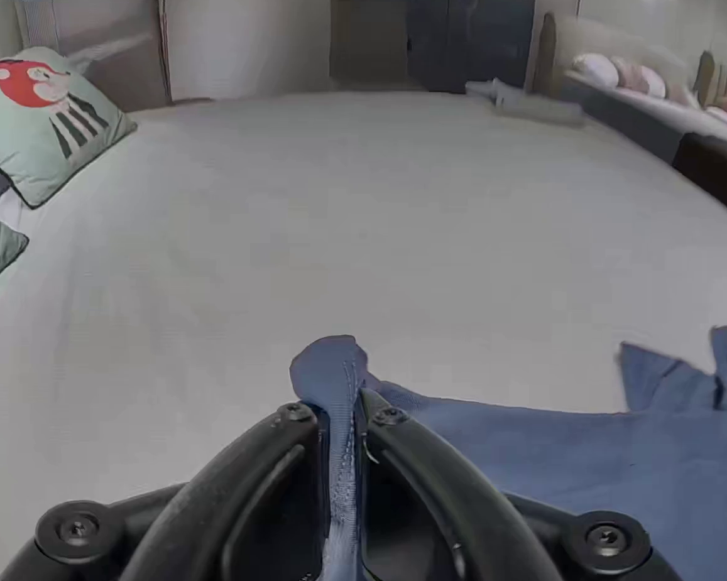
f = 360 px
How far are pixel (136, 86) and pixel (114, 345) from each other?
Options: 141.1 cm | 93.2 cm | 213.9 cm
213.9 cm

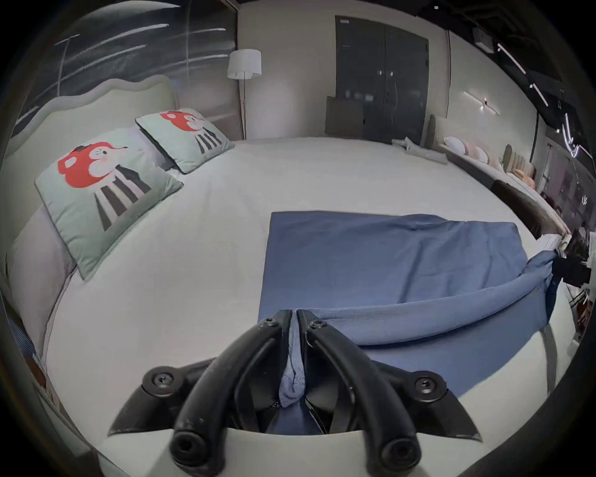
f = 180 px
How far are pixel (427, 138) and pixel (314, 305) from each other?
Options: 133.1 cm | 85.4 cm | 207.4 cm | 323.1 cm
323.1 cm

